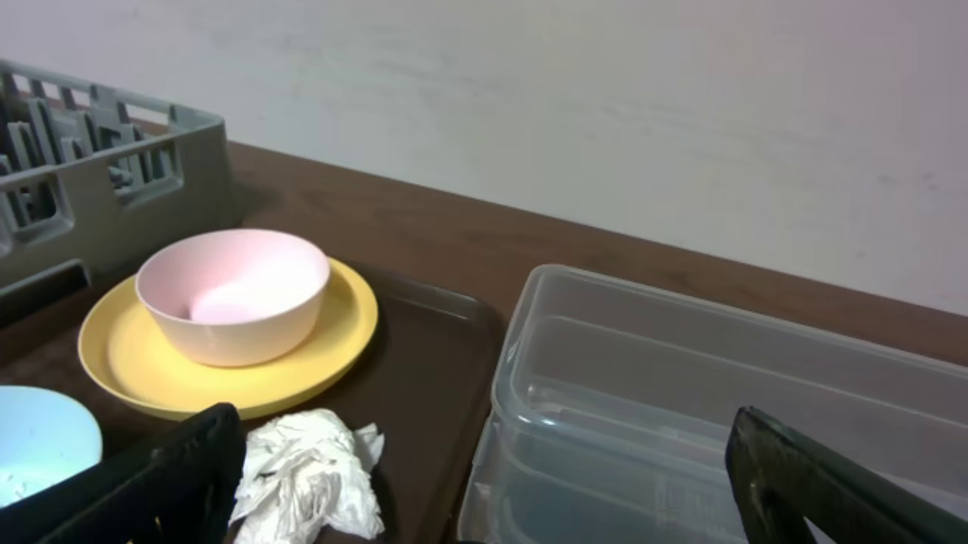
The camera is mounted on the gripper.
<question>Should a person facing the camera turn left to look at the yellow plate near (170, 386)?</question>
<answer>No.</answer>
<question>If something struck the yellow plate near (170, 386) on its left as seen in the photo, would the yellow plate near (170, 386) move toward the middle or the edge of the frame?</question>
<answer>The middle.</answer>
